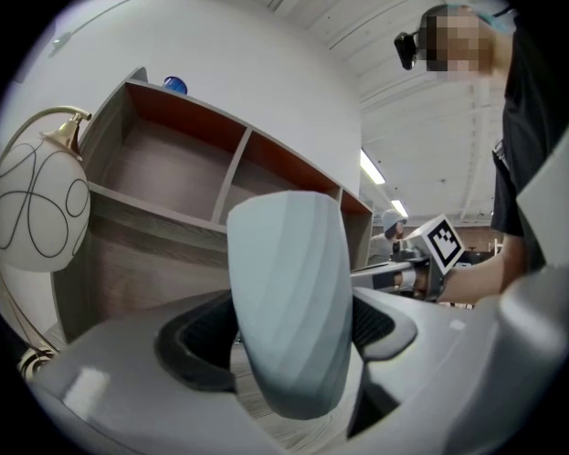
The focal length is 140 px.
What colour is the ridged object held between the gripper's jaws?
It is a pale grey-blue.
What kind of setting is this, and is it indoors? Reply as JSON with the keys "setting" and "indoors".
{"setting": "large room with a white ceiling, strip lights and a shelving unit", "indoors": true}
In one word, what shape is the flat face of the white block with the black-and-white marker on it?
Square
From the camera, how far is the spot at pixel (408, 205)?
3.116 metres
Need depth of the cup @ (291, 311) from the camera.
0.063 metres
